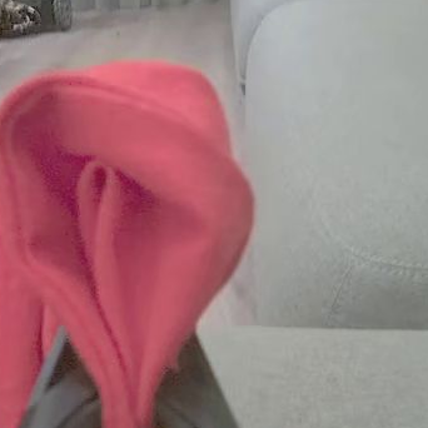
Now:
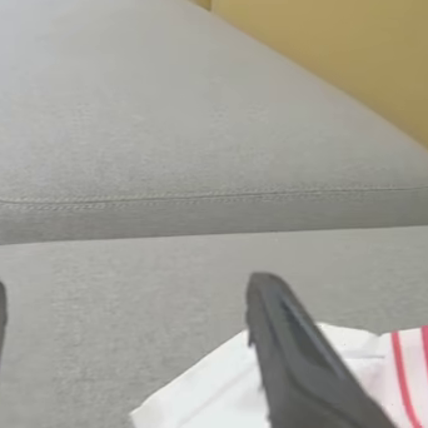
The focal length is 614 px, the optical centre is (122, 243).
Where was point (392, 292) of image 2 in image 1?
out of view
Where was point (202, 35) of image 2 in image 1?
out of view
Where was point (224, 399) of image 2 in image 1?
out of view
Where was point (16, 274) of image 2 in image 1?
out of view
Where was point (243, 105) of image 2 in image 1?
out of view
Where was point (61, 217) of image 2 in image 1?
out of view
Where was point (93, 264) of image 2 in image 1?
out of view
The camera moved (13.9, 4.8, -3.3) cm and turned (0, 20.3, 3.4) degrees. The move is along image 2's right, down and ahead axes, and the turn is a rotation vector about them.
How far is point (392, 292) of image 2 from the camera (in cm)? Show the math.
In image 1: out of view, so can't triangulate
Depth ≈ 36.3 cm
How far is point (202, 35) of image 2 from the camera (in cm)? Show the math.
In image 1: out of view, so can't triangulate
Depth ≈ 102.6 cm
